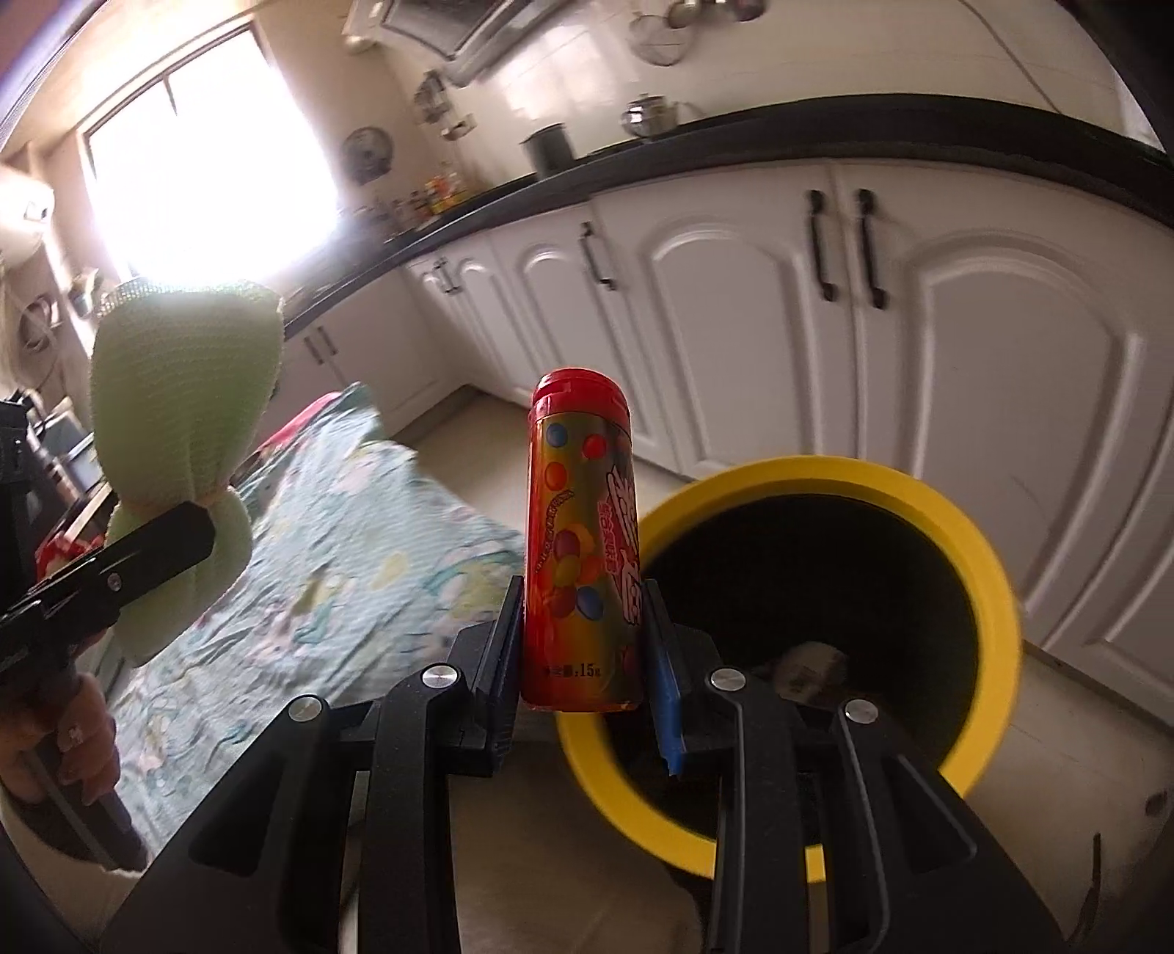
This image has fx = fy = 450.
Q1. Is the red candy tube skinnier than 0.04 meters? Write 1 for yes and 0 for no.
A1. 1

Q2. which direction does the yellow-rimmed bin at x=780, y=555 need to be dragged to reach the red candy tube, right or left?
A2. left

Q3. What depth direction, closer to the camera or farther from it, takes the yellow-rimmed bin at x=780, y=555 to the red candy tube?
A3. closer

